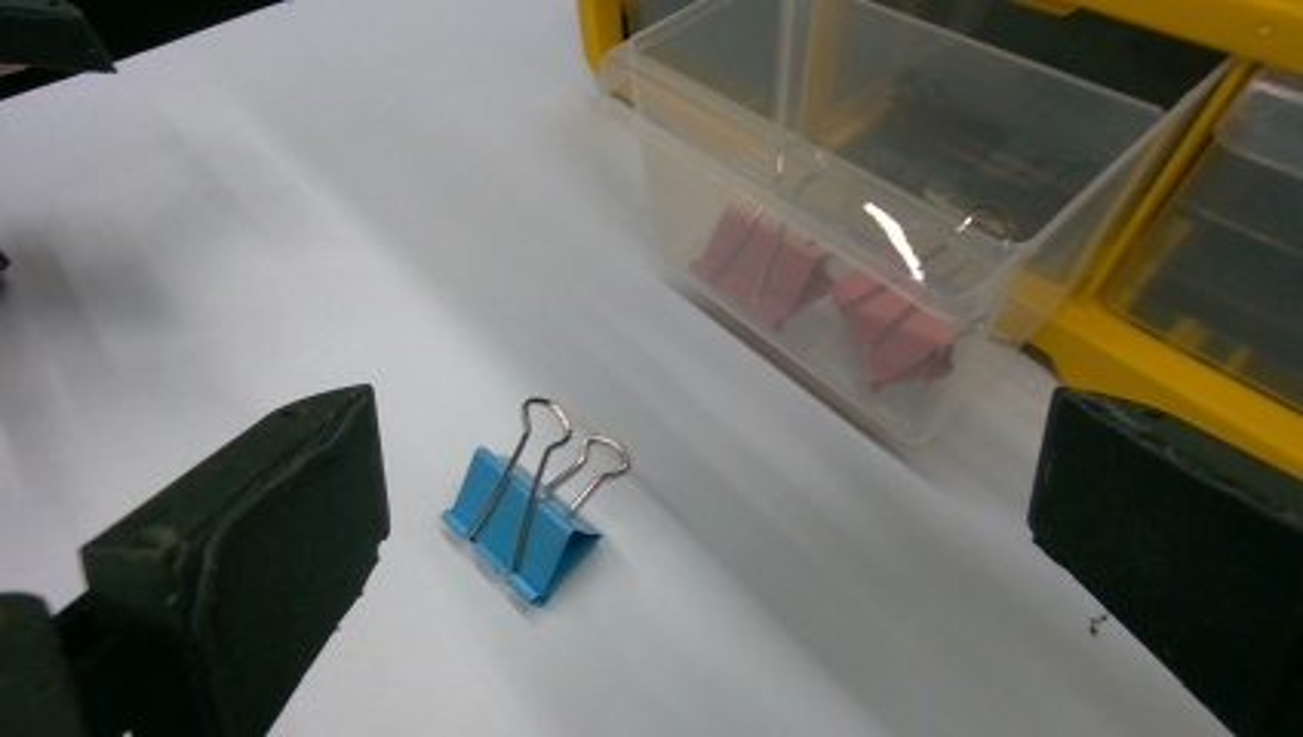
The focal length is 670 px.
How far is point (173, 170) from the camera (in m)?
0.336
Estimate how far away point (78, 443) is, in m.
0.236
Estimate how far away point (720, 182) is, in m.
0.179
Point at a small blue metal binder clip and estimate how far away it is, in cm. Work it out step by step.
Location: (530, 535)
Opposite edges: (503, 458), (594, 541)
Apparent size = √((594 − 503)² + (541 − 458)²) = 123 px
Real size ≈ 3.6 cm
Distance from the camera = focal length × real size ÷ apparent size = 670 × 3.6 ÷ 123 = 19.6 cm
